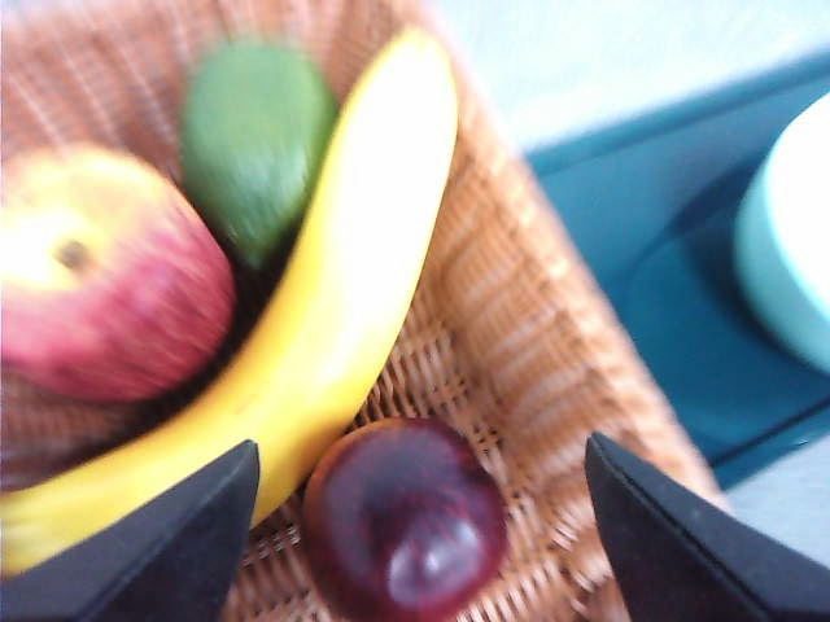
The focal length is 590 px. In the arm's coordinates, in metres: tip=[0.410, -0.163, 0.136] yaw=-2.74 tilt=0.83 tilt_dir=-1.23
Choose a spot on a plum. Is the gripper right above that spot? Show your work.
Plum: pixel (403, 518)
Spot straight below the gripper: (420, 486)
Offset right in the picture ≈ -0.004 m
Offset up in the picture ≈ -0.008 m
Picture right, in the arm's axes = (cos(yaw), sin(yaw)) = (cos(-2.74), sin(-2.74)) = (-0.920, -0.391)
Picture up, in the arm's axes = (-sin(yaw), cos(yaw)) = (0.391, -0.920)
Move = offset right · picture right + offset up · picture up = -0.004 · (-0.920, -0.391) + (-0.008) · (0.391, -0.920) = (0.001, 0.009) m
New position = tip + move = (0.410, -0.163) + (0.001, 0.009) = (0.411, -0.154) m
Length of the move = √(0.001² + 0.009²) = 0.009 m
Lined up (within 0.02 m)? 0.009 < 0.02, so yes
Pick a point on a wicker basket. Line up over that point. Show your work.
Wicker basket: pixel (519, 337)
Spot straight below the gripper: (420, 486)
Offset right in the picture ≈ 0.036 m
Offset up in the picture ≈ 0.056 m
Picture right, in the arm's axes = (cos(yaw), sin(yaw)) = (cos(-2.74), sin(-2.74)) = (-0.920, -0.391)
Picture up, in the arm's axes = (-sin(yaw), cos(yaw)) = (0.391, -0.920)
Move = offset right · picture right + offset up · picture up = 0.036 · (-0.920, -0.391) + 0.056 · (0.391, -0.920) = (-0.011, -0.066) m
New position = tip + move = (0.410, -0.163) + (-0.011, -0.066) = (0.399, -0.229) m
Length of the move = √((-0.011)² + (-0.066)²) = 0.067 m
Lined up before moving (within 0.02 m)? 0.067 ≥ 0.02, so no
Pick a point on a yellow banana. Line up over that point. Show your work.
Yellow banana: pixel (337, 298)
Spot straight below the gripper: (420, 486)
Offset right in the picture ≈ -0.026 m
Offset up in the picture ≈ 0.059 m
Picture right, in the arm's axes = (cos(yaw), sin(yaw)) = (cos(-2.74), sin(-2.74)) = (-0.920, -0.391)
Picture up, in the arm's axes = (-sin(yaw), cos(yaw)) = (0.391, -0.920)
Move = offset right · picture right + offset up · picture up = -0.026 · (-0.920, -0.391) + 0.059 · (0.391, -0.920) = (0.047, -0.044) m
New position = tip + move = (0.410, -0.163) + (0.047, -0.044) = (0.457, -0.207) m
Length of the move = √(0.047² + (-0.044)²) = 0.064 m
Lined up before moving (within 0.02 m)? 0.064 ≥ 0.02, so no
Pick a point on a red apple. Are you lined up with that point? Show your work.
Red apple: pixel (112, 274)
Spot straight below the gripper: (420, 486)
Offset right in the picture ≈ -0.087 m
Offset up in the picture ≈ 0.054 m
Picture right, in the arm's axes = (cos(yaw), sin(yaw)) = (cos(-2.74), sin(-2.74)) = (-0.920, -0.391)
Picture up, in the arm's axes = (-sin(yaw), cos(yaw)) = (0.391, -0.920)
Move = offset right · picture right + offset up · picture up = -0.087 · (-0.920, -0.391) + 0.054 · (0.391, -0.920) = (0.101, -0.016) m
New position = tip + move = (0.410, -0.163) + (0.101, -0.016) = (0.511, -0.179) m
Length of the move = √(0.101² + (-0.016)²) = 0.102 m
Lined up (within 0.02 m)? 0.102 ≥ 0.02, so no
